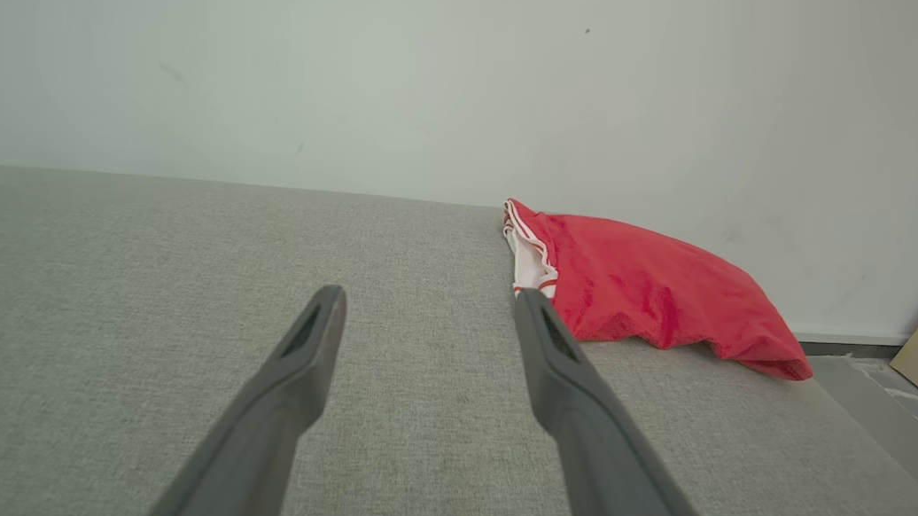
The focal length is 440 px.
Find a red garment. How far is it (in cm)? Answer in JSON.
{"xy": [643, 285], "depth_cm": 32.1}
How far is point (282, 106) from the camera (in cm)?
59.8
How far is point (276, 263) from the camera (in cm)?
31.0
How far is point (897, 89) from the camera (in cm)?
62.9
